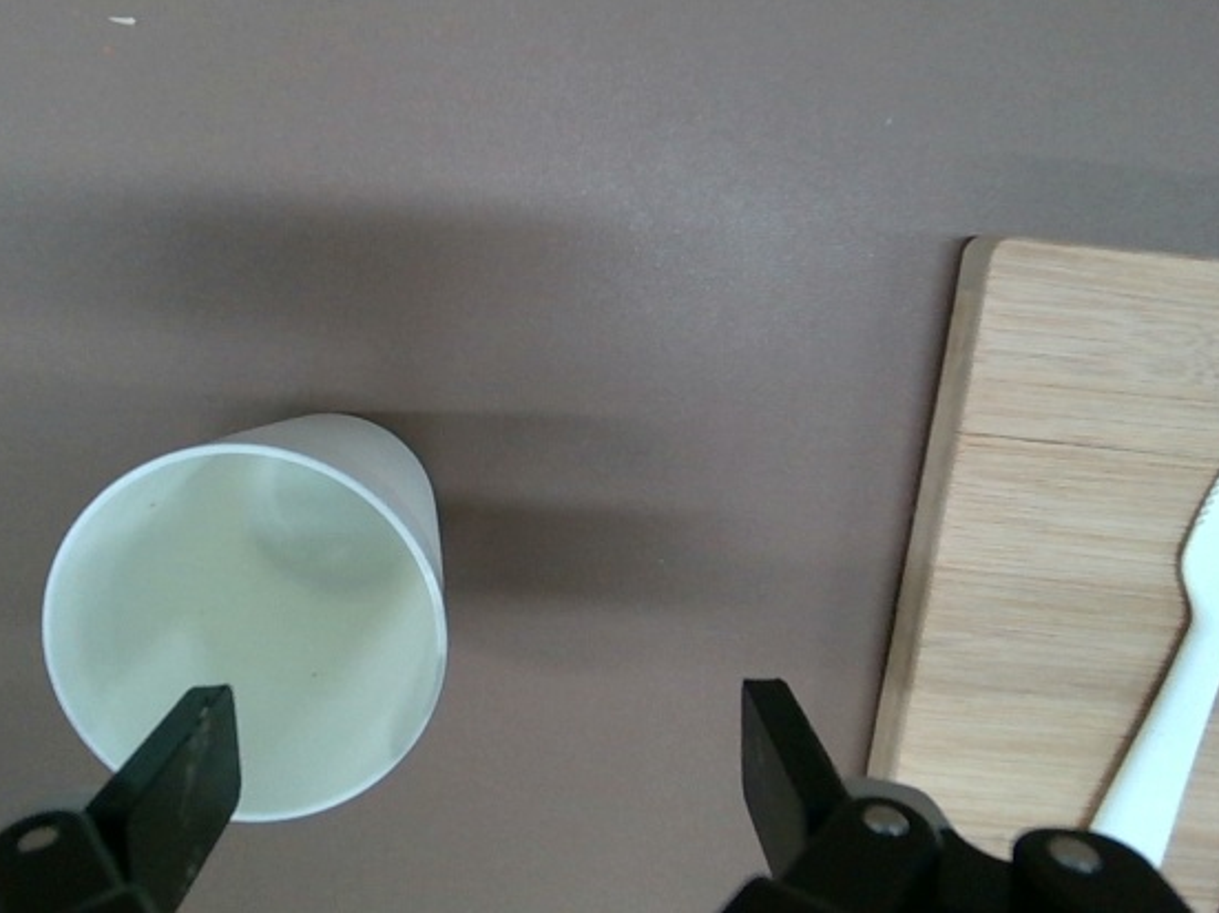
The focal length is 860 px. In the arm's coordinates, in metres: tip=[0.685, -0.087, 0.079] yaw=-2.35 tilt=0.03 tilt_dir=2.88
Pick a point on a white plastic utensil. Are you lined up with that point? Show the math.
White plastic utensil: at (1186, 668)
Where the gripper would land: (499, 556)
Offset right in the picture ≈ 0.187 m
Offset up in the picture ≈ -0.030 m
Picture right, in the arm's axes = (cos(yaw), sin(yaw)) = (cos(-2.35), sin(-2.35)) = (-0.703, -0.711)
Picture up, in the arm's axes = (-sin(yaw), cos(yaw)) = (0.711, -0.703)
Move = offset right · picture right + offset up · picture up = 0.187 · (-0.703, -0.711) + (-0.030) · (0.711, -0.703) = (-0.153, -0.112) m
Target = tip + move = (0.685, -0.087) + (-0.153, -0.112) = (0.532, -0.199) m
Length of the move = √((-0.153)² + (-0.112)²) = 0.190 m
Lined up (within 0.02 m)? 0.190 ≥ 0.02, so no
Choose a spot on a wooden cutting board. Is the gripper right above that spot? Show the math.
Wooden cutting board: at (1071, 560)
Where the gripper would land: (499, 556)
Offset right in the picture ≈ 0.155 m
Offset up in the picture ≈ 0.001 m
Picture right, in the arm's axes = (cos(yaw), sin(yaw)) = (cos(-2.35), sin(-2.35)) = (-0.703, -0.711)
Picture up, in the arm's axes = (-sin(yaw), cos(yaw)) = (0.711, -0.703)
Move = offset right · picture right + offset up · picture up = 0.155 · (-0.703, -0.711) + 0.001 · (0.711, -0.703) = (-0.108, -0.111) m
Target = tip + move = (0.685, -0.087) + (-0.108, -0.111) = (0.577, -0.198) m
Length of the move = √((-0.108)² + (-0.111)²) = 0.155 m
Lined up (within 0.02 m)? 0.155 ≥ 0.02, so no
